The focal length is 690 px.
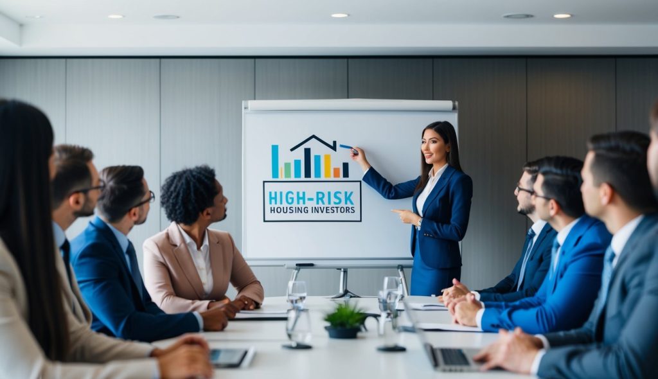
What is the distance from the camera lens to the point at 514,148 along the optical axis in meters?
6.37

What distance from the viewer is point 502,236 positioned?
21.0ft

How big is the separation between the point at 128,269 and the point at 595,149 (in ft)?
5.82

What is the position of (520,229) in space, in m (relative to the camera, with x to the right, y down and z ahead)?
(1.76, 0.37, 6.39)

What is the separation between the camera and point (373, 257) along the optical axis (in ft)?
17.6

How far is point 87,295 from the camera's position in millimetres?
2510

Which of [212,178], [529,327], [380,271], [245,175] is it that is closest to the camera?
[529,327]

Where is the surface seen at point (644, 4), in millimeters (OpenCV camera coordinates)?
(2408, -1409, 5293)

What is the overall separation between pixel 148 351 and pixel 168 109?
4646 mm

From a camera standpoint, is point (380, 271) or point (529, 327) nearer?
point (529, 327)

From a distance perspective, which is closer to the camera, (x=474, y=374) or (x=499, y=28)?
(x=474, y=374)

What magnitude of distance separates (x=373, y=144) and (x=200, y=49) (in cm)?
177

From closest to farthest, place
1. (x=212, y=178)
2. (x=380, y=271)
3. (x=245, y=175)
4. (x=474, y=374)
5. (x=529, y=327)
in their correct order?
(x=474, y=374) < (x=529, y=327) < (x=212, y=178) < (x=245, y=175) < (x=380, y=271)

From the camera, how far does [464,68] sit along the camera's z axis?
6.34 m

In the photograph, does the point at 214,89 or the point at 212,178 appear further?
the point at 214,89

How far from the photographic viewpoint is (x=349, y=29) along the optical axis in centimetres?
589

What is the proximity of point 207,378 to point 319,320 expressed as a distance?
1.13 metres

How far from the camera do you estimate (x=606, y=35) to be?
19.5ft

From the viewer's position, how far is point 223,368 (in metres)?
1.97

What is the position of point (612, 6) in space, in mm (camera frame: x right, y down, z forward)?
(2171, -1404, 5312)

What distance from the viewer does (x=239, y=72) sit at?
20.8ft

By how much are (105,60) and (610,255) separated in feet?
17.4

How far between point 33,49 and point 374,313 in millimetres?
4348
